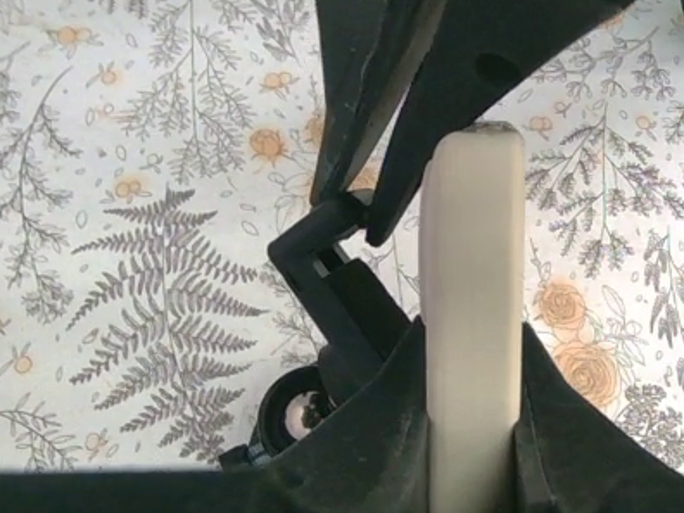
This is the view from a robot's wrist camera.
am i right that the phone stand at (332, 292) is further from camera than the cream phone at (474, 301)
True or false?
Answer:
True
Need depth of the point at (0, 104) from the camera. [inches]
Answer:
18.9 inches
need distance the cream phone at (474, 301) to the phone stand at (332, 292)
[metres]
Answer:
0.086 metres
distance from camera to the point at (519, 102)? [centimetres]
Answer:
46.1 centimetres
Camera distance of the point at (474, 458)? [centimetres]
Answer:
9.3 centimetres
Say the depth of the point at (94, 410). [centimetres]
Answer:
40.5 centimetres
